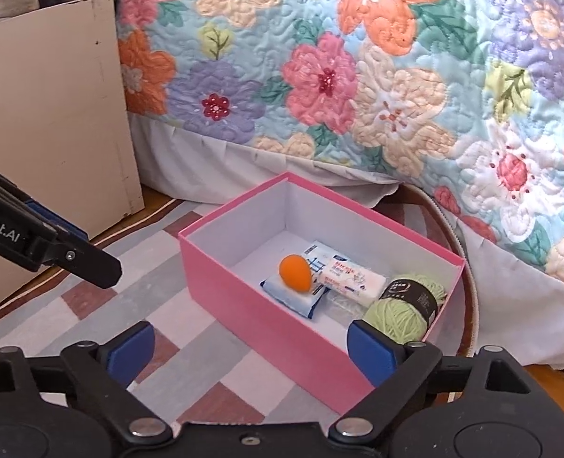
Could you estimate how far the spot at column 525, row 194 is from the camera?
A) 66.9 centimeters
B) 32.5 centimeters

B

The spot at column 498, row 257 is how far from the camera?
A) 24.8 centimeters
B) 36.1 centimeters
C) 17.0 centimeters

B

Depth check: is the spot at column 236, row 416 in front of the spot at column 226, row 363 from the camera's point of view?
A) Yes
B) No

A

